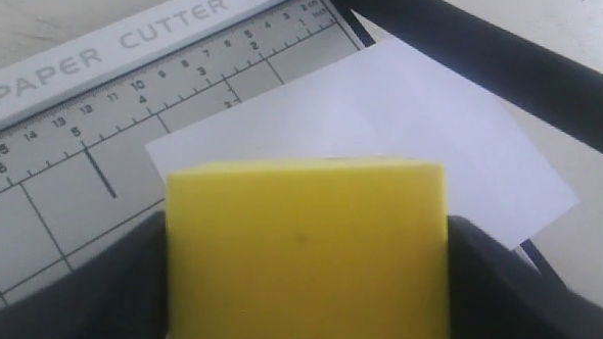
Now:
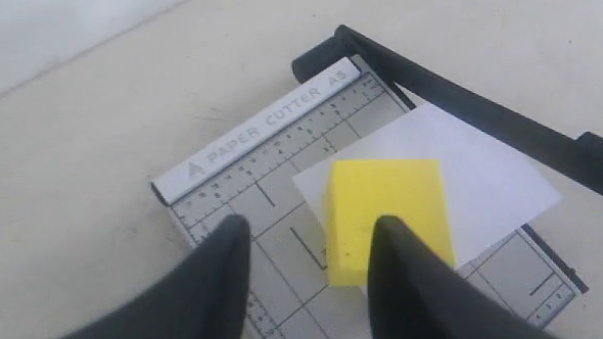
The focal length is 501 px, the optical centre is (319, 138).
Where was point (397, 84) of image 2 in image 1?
[355, 12]
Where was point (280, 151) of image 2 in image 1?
[143, 98]
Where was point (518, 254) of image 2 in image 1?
hidden
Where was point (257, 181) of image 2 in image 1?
[88, 147]
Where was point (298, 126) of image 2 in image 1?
[183, 59]
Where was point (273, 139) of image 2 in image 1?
[132, 76]
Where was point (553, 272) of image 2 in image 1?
hidden
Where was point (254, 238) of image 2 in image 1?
[65, 256]
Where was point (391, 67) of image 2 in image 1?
out of view
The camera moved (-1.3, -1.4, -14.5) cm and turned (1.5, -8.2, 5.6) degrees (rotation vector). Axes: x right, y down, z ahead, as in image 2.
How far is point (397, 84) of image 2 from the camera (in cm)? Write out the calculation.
In image 1: (355, 12)
Lens distortion: small
Without the rotation = (355, 12) rotated by (-1.5, 8.2, -5.6) degrees = (416, 17)
Parallax in y = 17 - 84 = -67 px
Pixels from centre = 17 - 138 = -121 px
Depth = (focal length * move down - pixels from centre * move ahead) / parallax = (501 * (-1.4) - (-121) * (-14.5)) / (-67) = (-701.4 - 1754.5) / (-67) = -2455.9 / (-67) = 36.7 cm
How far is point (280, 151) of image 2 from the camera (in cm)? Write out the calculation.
In image 1: (143, 98)
Lens distortion: small
Without the rotation = (143, 98) rotated by (-1.5, 8.2, -5.6) degrees = (218, 126)
Parallax in x = 218 - 280 = -62 px
Pixels from centre = 218 - 319 = -101 px
Depth = (focal length * move right - pixels from centre * move ahead) / parallax = (501 * (-1.3) - (-101) * (-14.5)) / (-62) = (-651.3 - 1464.5) / (-62) = -2115.8 / (-62) = 34.1 cm
